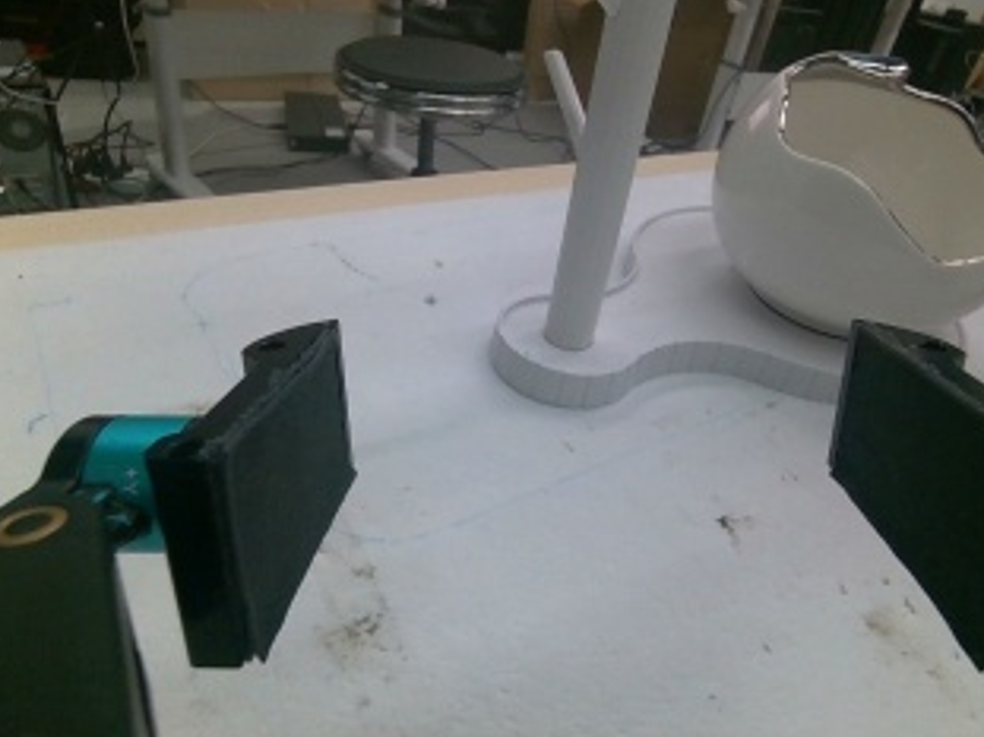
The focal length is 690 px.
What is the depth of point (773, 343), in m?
0.29
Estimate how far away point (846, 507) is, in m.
0.24
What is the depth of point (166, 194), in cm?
154.8
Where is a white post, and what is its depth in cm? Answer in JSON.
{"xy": [640, 20], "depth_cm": 20.4}
